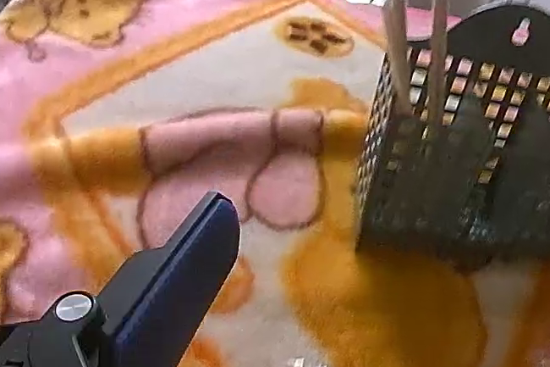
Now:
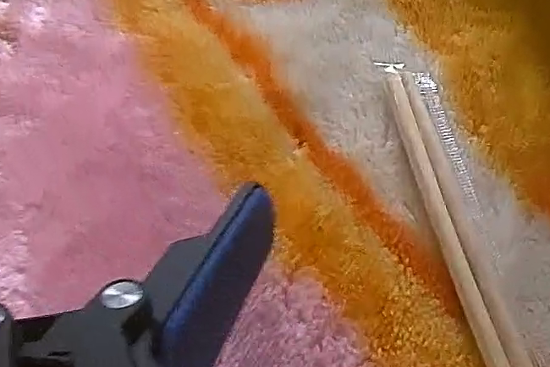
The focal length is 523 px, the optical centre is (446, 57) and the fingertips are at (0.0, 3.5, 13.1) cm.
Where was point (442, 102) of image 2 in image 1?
out of view
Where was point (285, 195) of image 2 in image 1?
out of view
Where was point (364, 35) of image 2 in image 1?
[278, 338]
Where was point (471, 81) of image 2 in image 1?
out of view
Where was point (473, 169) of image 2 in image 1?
out of view
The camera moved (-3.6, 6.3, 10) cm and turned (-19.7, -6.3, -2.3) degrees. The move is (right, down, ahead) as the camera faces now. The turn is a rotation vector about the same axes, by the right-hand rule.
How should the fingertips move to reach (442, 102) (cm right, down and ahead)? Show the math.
In image 1: out of view, so can't triangulate
Depth ≈ 17.1 cm
Right of the camera = (x - centre x) · depth / focal length = (442 - 446) · 17.1 / 523 = -0.1 cm
Down from the camera = (y - centre y) · depth / focal length = (102 - 57) · 17.1 / 523 = 1.5 cm
From the fingertips = (right, down, depth) - fingertips = (-0.1, 1.5, 17.1) - (0.0, 3.5, 13.1) = (-0.1, -2.0, 4.0) cm
Between the fingers? no
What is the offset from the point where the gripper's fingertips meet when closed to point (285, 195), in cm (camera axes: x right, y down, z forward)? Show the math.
In image 1: out of view, so can't triangulate
Depth ≈ 13.4 cm
Right of the camera ≈ -4.4 cm
Down from the camera ≈ 3.7 cm
From the fingertips = (right, down, depth) - fingertips = (-4.4, 3.7, 13.4) - (0.0, 3.5, 13.1) = (-4.4, 0.2, 0.3) cm
Between the fingers? maybe
